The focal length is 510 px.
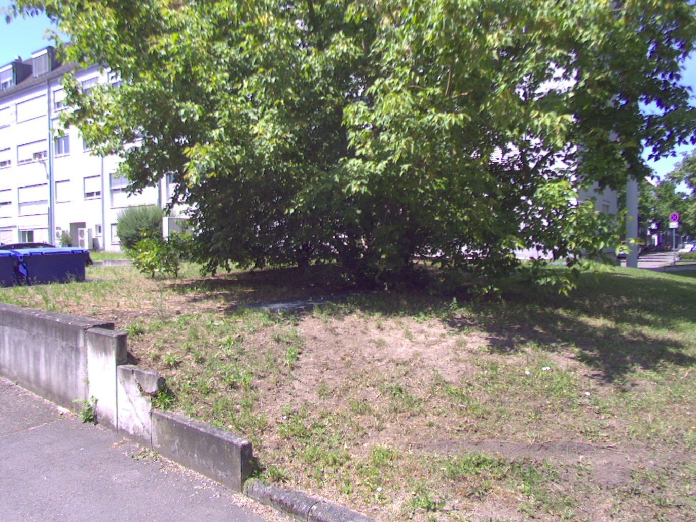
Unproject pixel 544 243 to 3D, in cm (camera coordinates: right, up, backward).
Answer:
(223, 20, -600)

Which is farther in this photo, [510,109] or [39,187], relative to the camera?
[39,187]

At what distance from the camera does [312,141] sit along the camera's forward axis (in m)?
6.47

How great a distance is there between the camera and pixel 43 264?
29.1 feet

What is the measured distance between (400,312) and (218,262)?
11.9ft

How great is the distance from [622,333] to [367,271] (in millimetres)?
3238

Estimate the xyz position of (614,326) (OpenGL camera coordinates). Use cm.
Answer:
(266, -63, -537)

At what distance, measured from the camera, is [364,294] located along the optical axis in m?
6.89

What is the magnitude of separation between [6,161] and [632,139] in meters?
42.8

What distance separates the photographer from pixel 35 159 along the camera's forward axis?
110ft

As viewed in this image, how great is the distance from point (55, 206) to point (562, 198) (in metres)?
35.6

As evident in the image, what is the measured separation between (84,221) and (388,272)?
99.5 ft

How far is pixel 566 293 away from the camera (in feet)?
22.9

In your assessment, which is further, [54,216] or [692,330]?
[54,216]

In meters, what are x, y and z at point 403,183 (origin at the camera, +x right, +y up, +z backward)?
(0.60, 0.83, -5.63)

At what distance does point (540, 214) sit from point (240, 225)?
4161 millimetres

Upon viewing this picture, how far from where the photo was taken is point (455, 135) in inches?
190

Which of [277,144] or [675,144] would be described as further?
[675,144]

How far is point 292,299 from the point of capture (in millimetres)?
6474

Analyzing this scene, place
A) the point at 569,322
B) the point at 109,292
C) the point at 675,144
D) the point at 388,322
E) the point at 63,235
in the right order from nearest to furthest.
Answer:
the point at 388,322 → the point at 569,322 → the point at 675,144 → the point at 109,292 → the point at 63,235

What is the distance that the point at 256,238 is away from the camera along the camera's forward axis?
6.43 meters

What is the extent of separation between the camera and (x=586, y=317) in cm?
564

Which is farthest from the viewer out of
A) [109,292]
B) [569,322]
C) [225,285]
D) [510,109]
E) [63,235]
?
[63,235]
